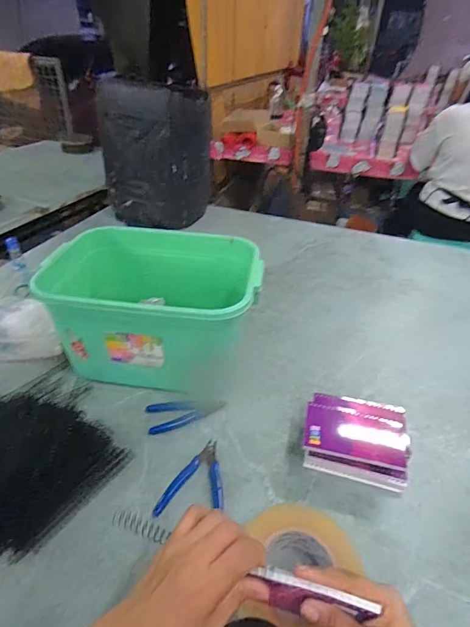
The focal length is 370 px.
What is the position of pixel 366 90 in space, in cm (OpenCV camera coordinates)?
(79.7, -135.6, 221.8)

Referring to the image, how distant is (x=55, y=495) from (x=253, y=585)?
0.978 feet

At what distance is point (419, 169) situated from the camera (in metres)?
1.794

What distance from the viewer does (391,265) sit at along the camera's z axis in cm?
99.8

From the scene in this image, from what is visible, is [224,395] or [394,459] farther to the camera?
[224,395]

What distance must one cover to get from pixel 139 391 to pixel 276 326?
0.301 meters

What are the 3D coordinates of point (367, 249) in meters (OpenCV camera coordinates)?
(0.382, -0.184, 1.054)

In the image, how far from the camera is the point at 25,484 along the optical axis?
1.500 ft

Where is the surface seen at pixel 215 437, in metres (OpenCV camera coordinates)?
(-0.030, 0.187, 0.551)

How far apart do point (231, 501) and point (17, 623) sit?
25.5 cm

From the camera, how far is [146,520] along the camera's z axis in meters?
0.459

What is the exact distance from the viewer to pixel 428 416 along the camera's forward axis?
0.599m

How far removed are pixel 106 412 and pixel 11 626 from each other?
25.4 cm

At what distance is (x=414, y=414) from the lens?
602mm

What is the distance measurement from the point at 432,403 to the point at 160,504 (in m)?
0.465

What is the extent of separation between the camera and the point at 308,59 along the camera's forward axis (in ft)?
6.009

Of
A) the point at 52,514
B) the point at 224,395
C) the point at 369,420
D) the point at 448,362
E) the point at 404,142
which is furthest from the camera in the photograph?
the point at 404,142

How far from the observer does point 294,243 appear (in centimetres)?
108.0

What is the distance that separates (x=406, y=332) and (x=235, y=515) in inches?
21.03

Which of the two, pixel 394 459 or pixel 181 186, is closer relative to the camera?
pixel 394 459

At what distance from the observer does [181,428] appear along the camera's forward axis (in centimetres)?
56.7

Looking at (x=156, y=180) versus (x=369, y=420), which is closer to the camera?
(x=369, y=420)

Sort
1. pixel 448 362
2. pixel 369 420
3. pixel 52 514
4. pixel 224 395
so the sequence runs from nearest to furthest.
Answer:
pixel 52 514 → pixel 369 420 → pixel 224 395 → pixel 448 362
